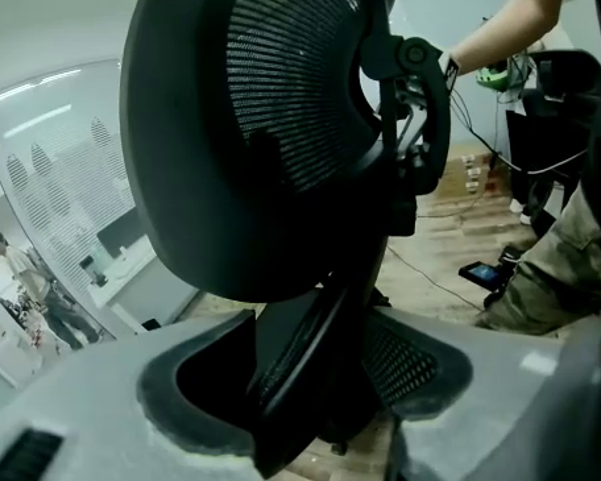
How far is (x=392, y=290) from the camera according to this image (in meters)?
1.203

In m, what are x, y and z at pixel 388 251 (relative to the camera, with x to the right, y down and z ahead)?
(0.678, 0.092, 1.471)

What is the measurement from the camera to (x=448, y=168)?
58.73 inches

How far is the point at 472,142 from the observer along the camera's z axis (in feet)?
4.915

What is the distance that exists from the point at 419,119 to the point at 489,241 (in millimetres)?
1455

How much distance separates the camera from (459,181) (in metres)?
1.513

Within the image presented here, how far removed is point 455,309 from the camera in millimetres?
927

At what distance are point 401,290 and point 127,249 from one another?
2069 millimetres

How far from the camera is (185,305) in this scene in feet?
5.923

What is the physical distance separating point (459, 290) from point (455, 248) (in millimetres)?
365

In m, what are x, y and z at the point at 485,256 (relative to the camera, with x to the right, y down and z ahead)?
(1.231, 0.143, 1.043)

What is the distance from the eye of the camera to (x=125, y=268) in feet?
3.344

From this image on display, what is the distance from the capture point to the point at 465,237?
4.020 ft

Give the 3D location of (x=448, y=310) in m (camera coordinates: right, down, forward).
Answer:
(0.819, 0.414, 0.943)

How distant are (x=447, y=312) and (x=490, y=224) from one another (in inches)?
34.79

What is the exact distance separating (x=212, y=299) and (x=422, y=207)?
217.2cm

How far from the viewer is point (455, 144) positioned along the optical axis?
1606mm
